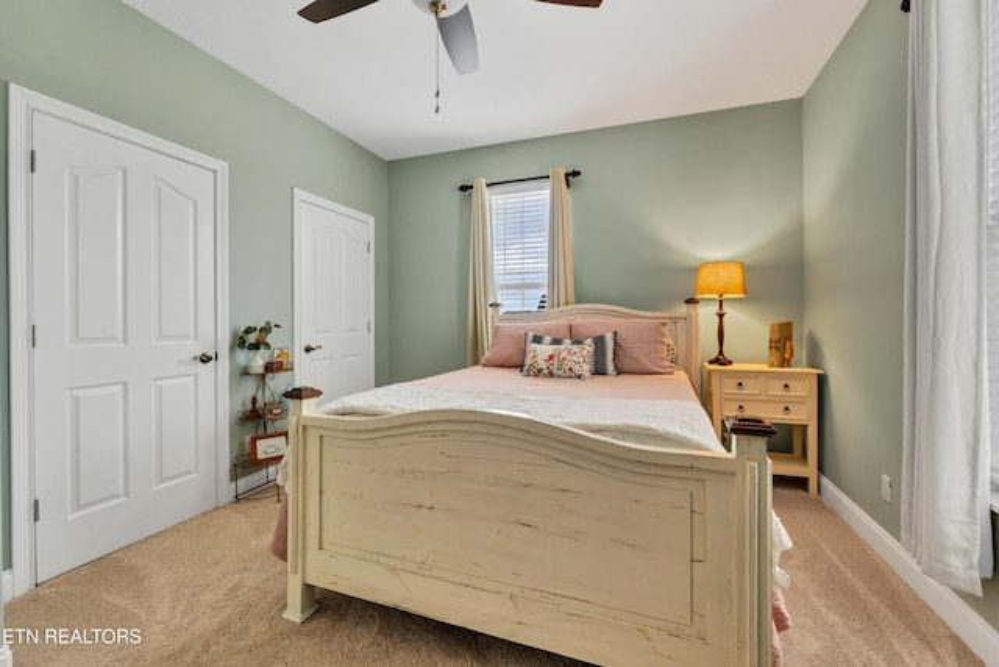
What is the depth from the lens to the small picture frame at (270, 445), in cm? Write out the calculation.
Opposite edges: (249, 444), (287, 444)
Physical size parallel to the image plane ≈ 23.0 cm
Size in the image = 287 - 249 = 38 px
Focal length ≈ 440 px
Depth = focal length × physical size / size in the image = 440 × 23.0 / 38 = 266.3 cm
